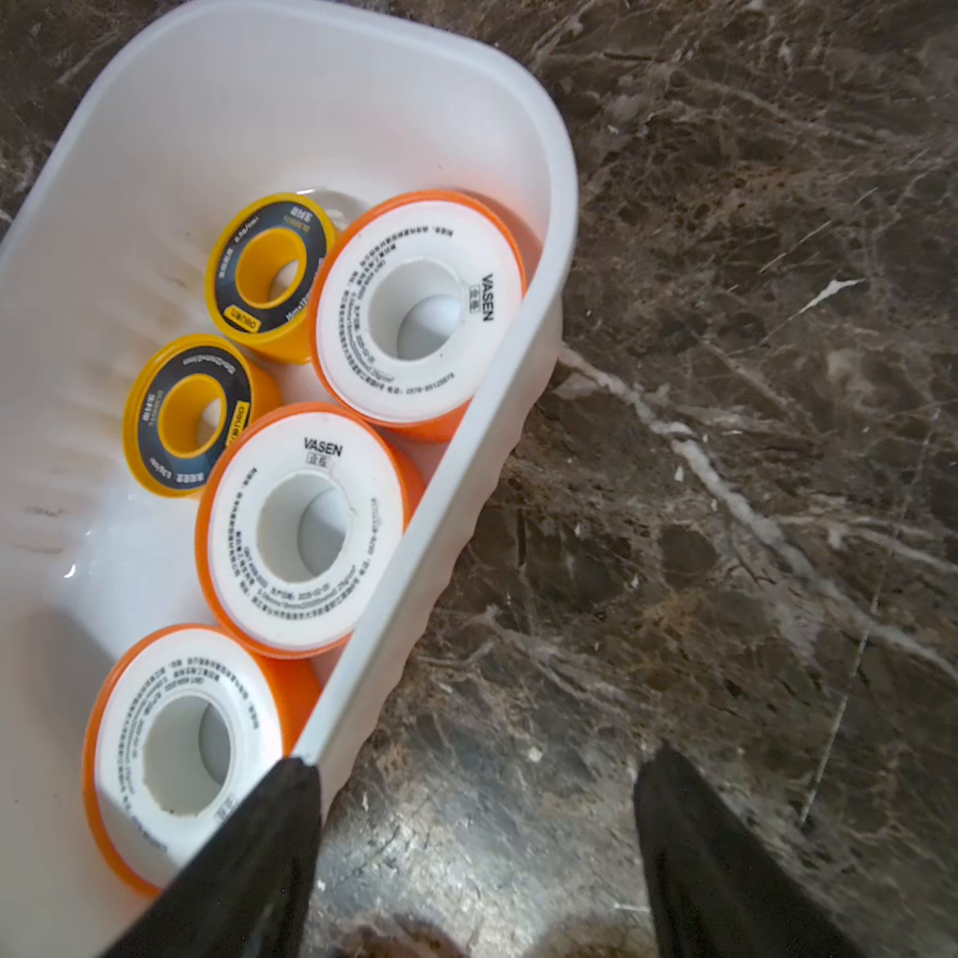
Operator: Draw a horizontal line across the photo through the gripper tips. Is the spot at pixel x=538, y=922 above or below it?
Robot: Below.
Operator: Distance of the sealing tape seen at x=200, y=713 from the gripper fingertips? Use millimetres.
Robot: About 119 mm.
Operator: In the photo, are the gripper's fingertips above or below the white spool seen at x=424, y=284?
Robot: Below.
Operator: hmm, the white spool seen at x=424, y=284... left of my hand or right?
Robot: Left.
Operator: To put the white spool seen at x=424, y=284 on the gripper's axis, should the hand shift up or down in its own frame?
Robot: Up.
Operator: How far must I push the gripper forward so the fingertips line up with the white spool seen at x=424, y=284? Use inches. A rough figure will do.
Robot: About 5 in.
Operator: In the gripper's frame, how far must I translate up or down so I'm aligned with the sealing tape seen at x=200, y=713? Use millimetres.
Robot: Down 53 mm.
